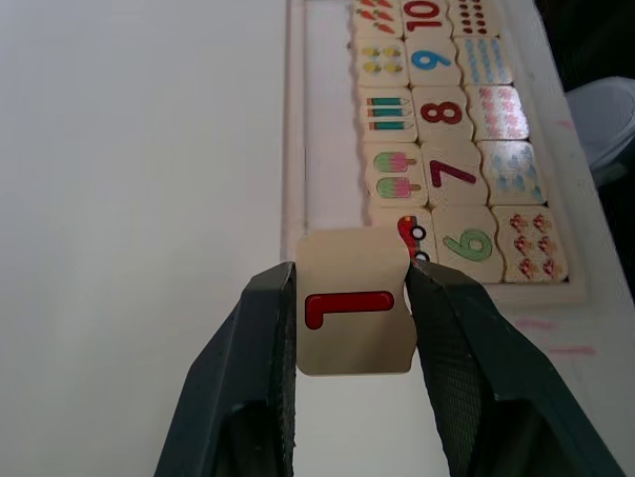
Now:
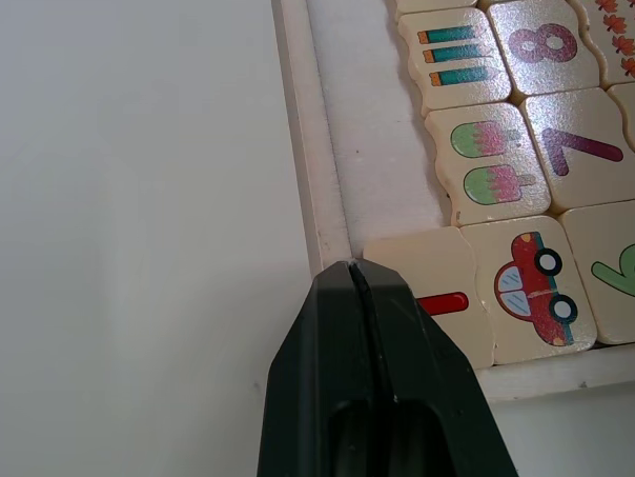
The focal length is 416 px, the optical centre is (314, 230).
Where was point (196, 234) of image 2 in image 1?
[219, 196]
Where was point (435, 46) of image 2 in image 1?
[376, 107]
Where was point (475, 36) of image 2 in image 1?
[401, 104]
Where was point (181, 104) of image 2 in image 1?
[221, 124]
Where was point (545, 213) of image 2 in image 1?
[422, 206]
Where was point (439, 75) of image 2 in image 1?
[375, 124]
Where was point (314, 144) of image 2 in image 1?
[295, 155]
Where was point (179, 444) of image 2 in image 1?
[191, 305]
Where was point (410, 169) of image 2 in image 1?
[348, 174]
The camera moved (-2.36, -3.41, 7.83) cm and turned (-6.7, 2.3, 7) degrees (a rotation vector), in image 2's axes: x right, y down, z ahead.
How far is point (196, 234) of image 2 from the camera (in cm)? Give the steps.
Match in image 1: (219, 196)
Lens distortion: small
With the camera's turn undone = (219, 196) rotated by (6.7, -2.3, -7) degrees = (193, 159)
Shift in y = 159 − 234 = -75 px
Pixels from centre = 159 − 230 = -71 px
Depth = (focal length × move down − pixels from centre × move ahead) / shift = (416 × (-3.41) − (-71) × 7.83) / (-75) = (-1418.56 − (-555.93)) / (-75) = -862.63 / (-75) = 11.5 cm
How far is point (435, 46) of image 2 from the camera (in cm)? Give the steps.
Match in image 1: (376, 107)
Lens distortion: small
With the camera's turn undone = (376, 107) rotated by (6.7, -2.3, -7) degrees = (342, 47)
Shift in x = 342 − 435 = -93 px
Pixels from centre = 342 − 314 = 28 px
Depth = (focal length × move right − pixels from centre × move ahead) / shift = (416 × (-2.36) − 28 × 7.83) / (-93) = (-981.76 − 219.24) / (-93) = -1201 / (-93) = 12.9 cm
